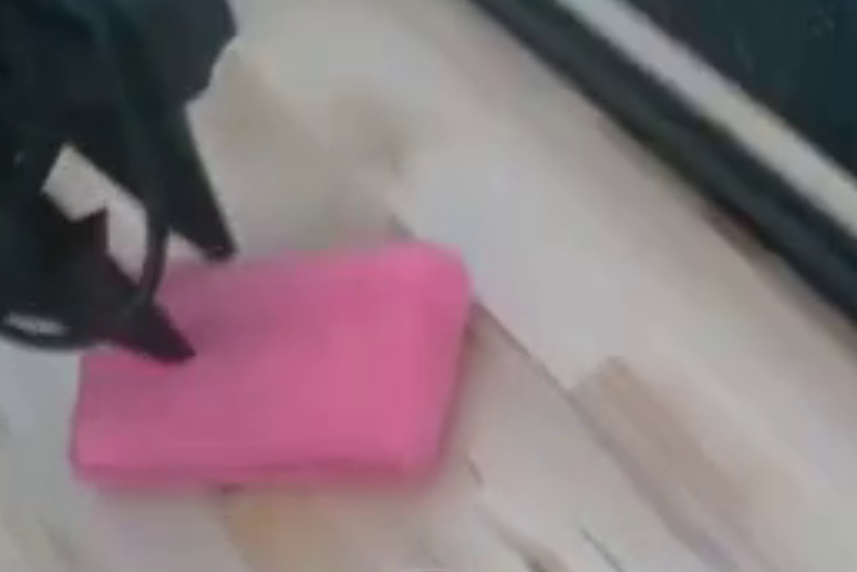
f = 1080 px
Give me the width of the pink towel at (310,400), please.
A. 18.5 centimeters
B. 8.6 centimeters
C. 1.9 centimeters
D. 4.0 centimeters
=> B. 8.6 centimeters
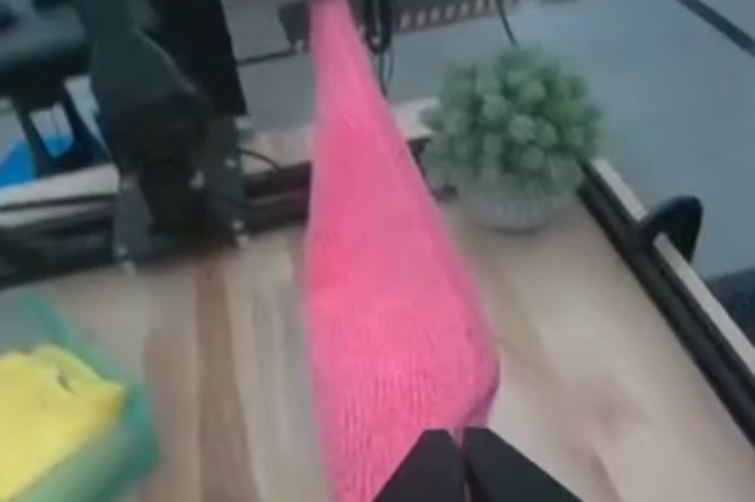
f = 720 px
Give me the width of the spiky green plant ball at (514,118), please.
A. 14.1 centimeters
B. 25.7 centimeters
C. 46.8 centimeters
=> A. 14.1 centimeters
